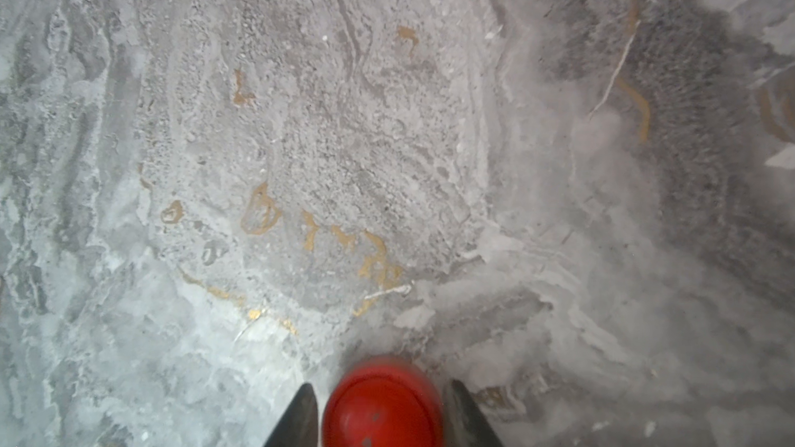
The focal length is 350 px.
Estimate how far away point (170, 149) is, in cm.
13.2
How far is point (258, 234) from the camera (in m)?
0.120
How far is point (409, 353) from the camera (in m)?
0.106
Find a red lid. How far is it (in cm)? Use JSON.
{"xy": [381, 431], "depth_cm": 8.5}
